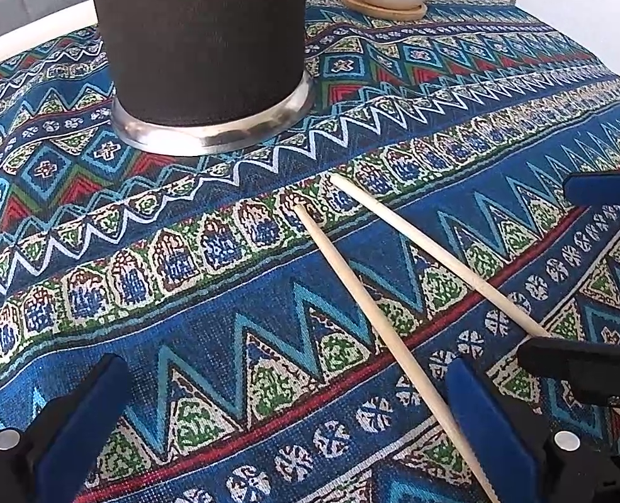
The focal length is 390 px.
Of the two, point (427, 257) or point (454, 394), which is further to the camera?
point (427, 257)

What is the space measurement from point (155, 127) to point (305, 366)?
131 mm

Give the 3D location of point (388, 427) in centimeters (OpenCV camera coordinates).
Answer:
(2.4, 5.3, 10.7)

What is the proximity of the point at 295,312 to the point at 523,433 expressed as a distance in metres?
0.08

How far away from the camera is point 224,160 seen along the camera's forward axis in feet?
0.57

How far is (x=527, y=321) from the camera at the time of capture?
13.0 cm

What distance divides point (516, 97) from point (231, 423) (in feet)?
0.87

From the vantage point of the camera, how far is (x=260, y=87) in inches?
6.67

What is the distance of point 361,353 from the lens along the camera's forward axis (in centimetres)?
12.2

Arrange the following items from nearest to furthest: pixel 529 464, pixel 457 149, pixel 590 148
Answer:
pixel 529 464
pixel 457 149
pixel 590 148

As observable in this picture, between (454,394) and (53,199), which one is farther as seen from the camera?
(53,199)

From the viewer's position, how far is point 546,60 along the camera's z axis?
29.4 cm

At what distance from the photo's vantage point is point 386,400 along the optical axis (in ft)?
0.37

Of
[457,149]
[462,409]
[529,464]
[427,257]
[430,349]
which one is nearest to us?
[529,464]

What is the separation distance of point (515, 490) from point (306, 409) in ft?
0.21

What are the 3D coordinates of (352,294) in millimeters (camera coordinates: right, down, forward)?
(15, 15, 134)

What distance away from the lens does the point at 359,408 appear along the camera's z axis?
111 mm

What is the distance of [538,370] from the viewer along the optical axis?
11.4 cm

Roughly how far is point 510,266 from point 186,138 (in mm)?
155

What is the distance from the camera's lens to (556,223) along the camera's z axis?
16.2 cm

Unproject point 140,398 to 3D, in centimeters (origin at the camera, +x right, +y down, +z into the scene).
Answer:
(-5.3, 4.7, 10.7)

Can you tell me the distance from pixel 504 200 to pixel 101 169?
0.639ft

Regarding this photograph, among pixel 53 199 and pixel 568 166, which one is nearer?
pixel 53 199
